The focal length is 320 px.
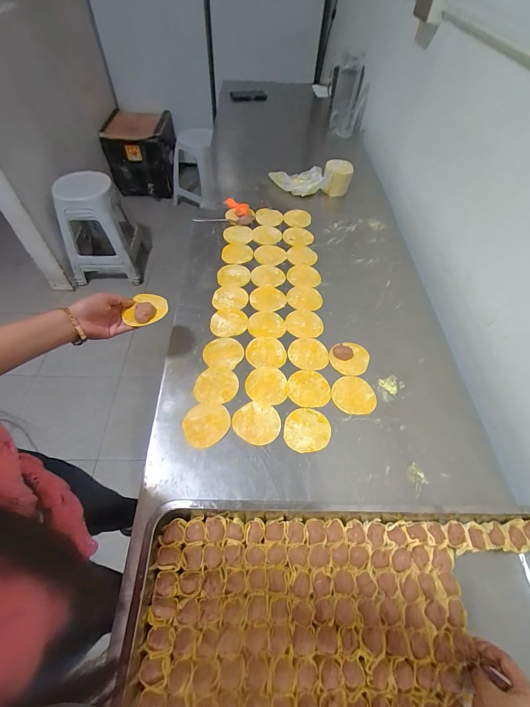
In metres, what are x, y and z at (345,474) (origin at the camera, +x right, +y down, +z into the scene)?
(0.136, 0.203, 0.537)

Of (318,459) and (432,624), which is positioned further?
(318,459)

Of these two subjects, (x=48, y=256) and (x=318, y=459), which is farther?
(x=48, y=256)

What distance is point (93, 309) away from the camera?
523 millimetres

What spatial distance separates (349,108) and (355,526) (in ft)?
4.569

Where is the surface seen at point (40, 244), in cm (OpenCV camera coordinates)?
(-114.1, -55.6, 162.8)

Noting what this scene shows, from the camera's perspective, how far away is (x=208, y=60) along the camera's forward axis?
3.830 ft

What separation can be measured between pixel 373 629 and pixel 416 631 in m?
0.054

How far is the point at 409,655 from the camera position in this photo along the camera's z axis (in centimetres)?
38.4

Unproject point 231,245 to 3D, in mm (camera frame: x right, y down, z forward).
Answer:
(-91, -292, 866)

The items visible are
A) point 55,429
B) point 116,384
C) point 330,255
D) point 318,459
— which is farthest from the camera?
point 116,384

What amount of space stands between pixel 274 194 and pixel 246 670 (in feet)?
3.676

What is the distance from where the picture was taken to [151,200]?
2.285 metres

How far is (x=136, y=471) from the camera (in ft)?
4.273

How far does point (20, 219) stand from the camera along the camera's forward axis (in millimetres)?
1485

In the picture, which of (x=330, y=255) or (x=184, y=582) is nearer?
(x=184, y=582)

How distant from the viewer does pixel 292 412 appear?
58.9cm

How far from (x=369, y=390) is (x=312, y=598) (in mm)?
351

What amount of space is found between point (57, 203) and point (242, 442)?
1619 millimetres

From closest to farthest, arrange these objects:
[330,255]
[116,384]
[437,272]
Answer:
[437,272] < [330,255] < [116,384]

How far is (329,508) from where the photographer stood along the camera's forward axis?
46.1cm

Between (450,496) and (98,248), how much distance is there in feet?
7.582

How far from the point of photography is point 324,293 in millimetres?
774
